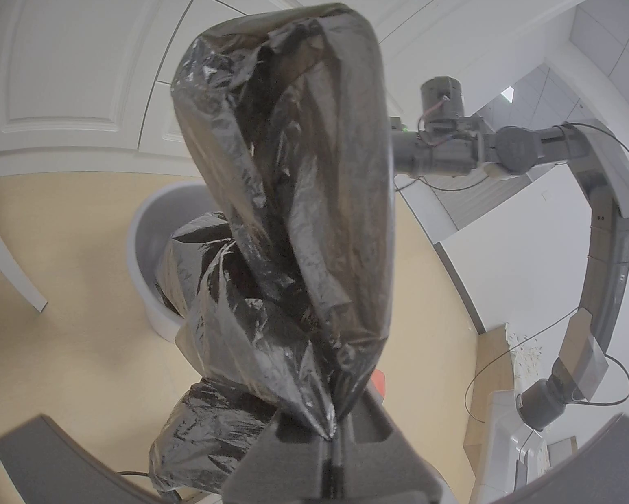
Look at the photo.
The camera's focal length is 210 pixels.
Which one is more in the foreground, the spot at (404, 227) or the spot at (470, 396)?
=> The spot at (470, 396)
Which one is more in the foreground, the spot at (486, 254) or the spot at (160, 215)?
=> The spot at (160, 215)
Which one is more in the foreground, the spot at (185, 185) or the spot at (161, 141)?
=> The spot at (185, 185)
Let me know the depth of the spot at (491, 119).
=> Approximately 368.7 cm
